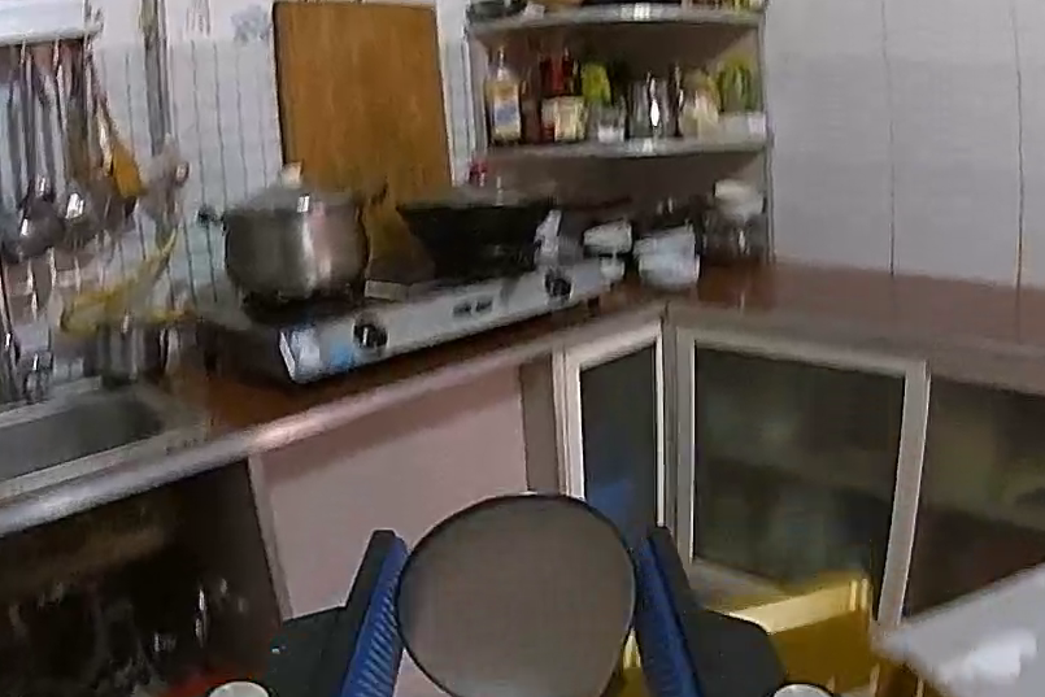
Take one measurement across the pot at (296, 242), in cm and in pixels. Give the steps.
Physical size ≈ 24.6 cm
Edge pixels: (227, 273), (363, 213)
Apparent size = √((363 - 227)² + (273 - 213)²) = 149 px
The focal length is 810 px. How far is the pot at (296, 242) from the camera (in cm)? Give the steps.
Distance from the camera = focal length · physical size / apparent size = 810 · 24.6 / 149 = 133.7 cm
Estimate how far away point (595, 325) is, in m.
1.483
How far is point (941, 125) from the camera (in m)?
1.632
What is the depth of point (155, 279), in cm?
142.0
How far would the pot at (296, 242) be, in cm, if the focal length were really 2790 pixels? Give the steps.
Distance from the camera = focal length · physical size / apparent size = 2790 · 24.6 / 149 = 460.6 cm
